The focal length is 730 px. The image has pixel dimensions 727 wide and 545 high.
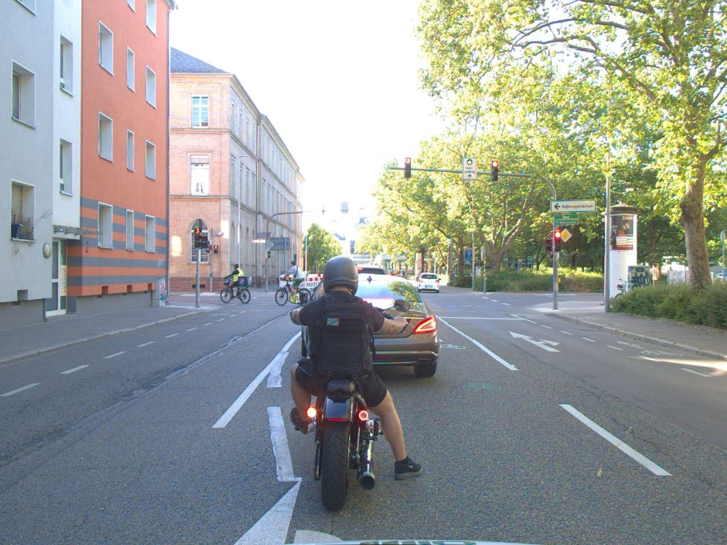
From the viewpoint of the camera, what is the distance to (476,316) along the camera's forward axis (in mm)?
24874

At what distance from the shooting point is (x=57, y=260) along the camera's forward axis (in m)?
21.3

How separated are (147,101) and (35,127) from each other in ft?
32.3

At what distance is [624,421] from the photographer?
762 cm

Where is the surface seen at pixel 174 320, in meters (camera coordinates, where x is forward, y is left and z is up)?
(23.49, 6.00, -1.45)

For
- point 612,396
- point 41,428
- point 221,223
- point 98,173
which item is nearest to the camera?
point 41,428

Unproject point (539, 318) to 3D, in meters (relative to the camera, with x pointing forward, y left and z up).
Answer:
(25.11, -6.06, -1.50)

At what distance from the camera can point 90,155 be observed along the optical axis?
22.6 metres

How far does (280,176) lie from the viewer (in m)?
74.8

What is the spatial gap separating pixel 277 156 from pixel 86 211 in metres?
51.6

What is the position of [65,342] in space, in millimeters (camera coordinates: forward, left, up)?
(15581, 6267, -1399)

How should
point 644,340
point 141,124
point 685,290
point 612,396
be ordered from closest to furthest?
point 612,396 < point 644,340 < point 685,290 < point 141,124

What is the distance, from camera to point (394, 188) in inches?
2970

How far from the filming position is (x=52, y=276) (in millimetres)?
19800

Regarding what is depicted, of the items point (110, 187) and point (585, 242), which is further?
point (585, 242)

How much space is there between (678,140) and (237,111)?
122 ft

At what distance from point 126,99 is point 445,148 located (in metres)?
31.4

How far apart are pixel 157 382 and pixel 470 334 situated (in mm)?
9003

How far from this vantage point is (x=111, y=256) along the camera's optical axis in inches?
962

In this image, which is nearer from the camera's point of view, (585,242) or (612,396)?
(612,396)

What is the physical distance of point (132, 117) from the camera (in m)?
26.6

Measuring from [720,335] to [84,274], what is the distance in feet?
57.5

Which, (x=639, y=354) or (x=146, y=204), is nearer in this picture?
(x=639, y=354)
